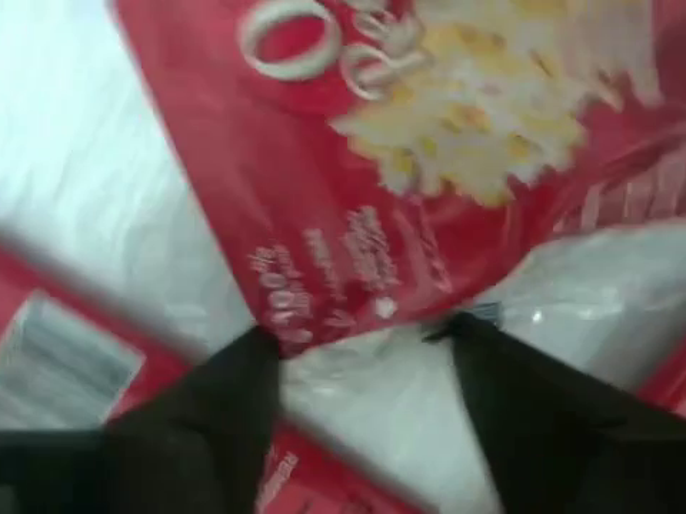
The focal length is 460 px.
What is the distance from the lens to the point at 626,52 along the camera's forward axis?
7.4 centimetres

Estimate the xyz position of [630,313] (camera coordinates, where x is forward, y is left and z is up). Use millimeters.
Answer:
(97, -60, -12)

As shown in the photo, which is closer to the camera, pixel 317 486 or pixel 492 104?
pixel 492 104

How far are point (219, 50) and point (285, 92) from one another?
0.012 metres

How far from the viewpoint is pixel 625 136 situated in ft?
0.249

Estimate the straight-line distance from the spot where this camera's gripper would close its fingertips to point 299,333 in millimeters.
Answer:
30

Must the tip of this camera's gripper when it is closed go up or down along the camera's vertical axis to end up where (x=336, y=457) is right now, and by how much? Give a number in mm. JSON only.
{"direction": "down", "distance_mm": 23}

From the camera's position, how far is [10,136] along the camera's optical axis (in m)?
0.087

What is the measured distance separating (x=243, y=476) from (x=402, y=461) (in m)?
0.043

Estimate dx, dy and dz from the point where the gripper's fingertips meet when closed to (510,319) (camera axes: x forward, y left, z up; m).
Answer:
(-0.013, -0.028, 0.008)

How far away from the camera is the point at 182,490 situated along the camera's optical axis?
5.0cm

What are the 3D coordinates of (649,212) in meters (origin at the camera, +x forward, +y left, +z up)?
(0.083, -0.054, 0.008)

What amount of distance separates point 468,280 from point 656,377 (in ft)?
0.172

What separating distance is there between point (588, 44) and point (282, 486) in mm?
97

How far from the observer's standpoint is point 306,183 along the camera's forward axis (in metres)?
0.075

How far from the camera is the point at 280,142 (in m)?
0.073

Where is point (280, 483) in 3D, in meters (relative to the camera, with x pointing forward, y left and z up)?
(0.093, 0.013, -0.046)

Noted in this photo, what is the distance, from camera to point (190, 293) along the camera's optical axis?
0.093 metres

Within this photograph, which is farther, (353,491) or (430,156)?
(353,491)

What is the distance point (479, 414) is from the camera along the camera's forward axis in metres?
0.094

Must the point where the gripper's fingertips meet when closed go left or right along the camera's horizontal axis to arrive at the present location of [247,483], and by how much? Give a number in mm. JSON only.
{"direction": "left", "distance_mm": 22}

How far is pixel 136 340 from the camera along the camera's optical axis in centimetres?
8.7

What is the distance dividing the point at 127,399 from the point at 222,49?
6.6cm

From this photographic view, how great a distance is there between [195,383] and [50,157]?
0.179 ft
